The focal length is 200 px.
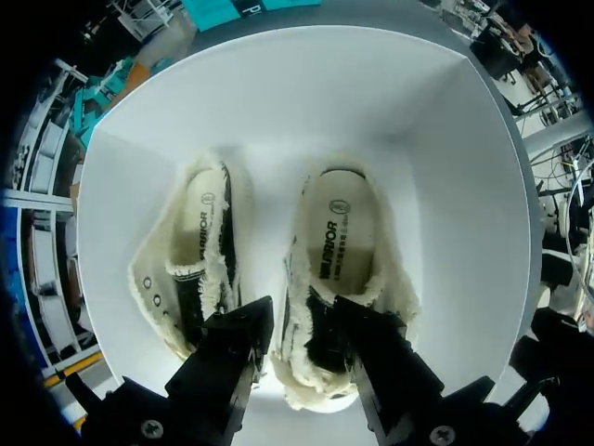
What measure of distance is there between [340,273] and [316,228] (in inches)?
1.82

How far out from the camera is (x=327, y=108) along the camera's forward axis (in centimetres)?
14.5

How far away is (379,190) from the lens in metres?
0.15

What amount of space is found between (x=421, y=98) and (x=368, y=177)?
0.09 meters

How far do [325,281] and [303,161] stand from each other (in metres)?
0.12

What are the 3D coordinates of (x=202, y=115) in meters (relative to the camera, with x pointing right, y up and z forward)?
(-0.083, 0.095, 0.128)

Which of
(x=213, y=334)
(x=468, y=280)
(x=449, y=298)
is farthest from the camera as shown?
(x=449, y=298)

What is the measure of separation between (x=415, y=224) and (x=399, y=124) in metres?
0.11

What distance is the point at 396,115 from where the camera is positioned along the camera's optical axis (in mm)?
153

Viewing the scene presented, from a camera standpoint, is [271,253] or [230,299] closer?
[230,299]

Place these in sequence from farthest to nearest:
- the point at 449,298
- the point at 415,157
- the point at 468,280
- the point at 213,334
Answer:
the point at 415,157
the point at 449,298
the point at 468,280
the point at 213,334

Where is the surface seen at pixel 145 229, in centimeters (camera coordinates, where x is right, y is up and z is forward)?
(-16.3, -0.1, 15.5)

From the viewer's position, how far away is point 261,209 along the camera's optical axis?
0.651 feet

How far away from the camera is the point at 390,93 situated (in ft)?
0.39

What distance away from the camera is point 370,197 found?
6.20 inches

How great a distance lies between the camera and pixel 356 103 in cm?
13.8

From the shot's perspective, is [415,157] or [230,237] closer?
[230,237]

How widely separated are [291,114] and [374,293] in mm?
158

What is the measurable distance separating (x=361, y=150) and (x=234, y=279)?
0.18 meters

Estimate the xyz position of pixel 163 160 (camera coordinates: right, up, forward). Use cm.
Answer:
(-16.9, 8.4, 18.3)

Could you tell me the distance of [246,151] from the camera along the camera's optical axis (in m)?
0.20

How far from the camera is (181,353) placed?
12.0cm
